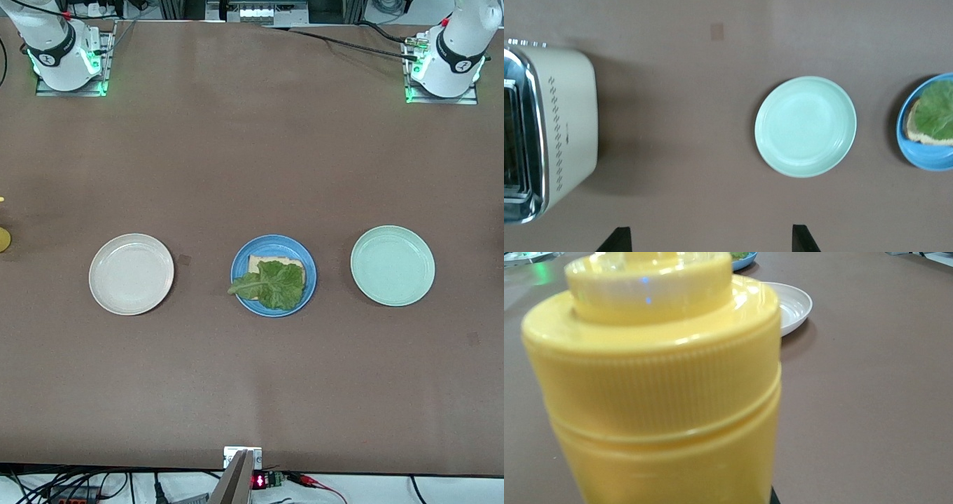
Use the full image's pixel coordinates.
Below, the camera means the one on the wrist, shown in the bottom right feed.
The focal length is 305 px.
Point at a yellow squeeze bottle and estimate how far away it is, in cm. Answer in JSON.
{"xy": [664, 389], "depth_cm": 5.7}
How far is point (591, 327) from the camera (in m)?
0.058
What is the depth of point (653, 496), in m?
0.068
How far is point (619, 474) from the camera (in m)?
0.065
